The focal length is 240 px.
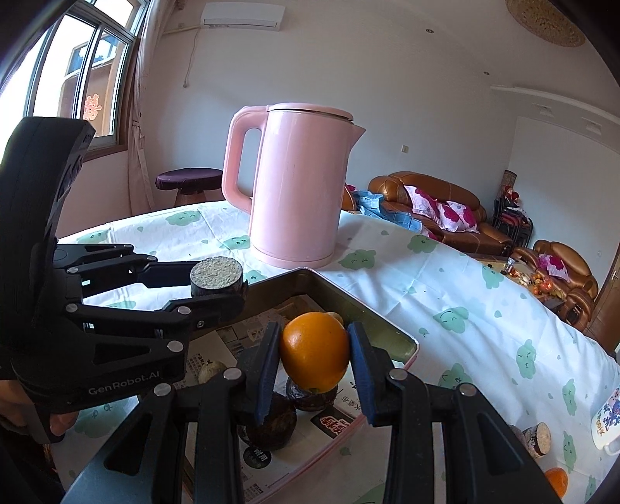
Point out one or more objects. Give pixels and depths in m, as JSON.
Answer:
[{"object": "orange", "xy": [315, 351], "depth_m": 0.100}, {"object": "tray", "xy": [372, 322], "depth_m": 0.212}]

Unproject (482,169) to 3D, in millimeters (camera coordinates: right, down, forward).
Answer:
(2735, -1575, 2873)

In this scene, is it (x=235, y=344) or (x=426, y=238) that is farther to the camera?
(x=426, y=238)

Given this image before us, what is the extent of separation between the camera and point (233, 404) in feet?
0.210

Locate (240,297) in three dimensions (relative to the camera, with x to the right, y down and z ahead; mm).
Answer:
(-46, 19, 144)

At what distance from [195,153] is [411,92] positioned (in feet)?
8.340

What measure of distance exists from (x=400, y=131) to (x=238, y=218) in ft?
8.871

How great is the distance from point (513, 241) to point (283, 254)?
3.868 meters

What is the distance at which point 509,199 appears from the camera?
9.179 ft

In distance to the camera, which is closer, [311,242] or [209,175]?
[311,242]

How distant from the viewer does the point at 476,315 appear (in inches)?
11.16

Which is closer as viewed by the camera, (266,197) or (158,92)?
(266,197)

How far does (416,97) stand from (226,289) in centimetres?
317.1

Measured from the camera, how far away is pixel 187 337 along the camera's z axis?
0.320 feet

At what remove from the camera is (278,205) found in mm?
309

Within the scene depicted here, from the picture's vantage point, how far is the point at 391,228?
0.399 m

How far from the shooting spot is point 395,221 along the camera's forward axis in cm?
147.8

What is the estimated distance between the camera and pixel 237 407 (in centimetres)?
6.3
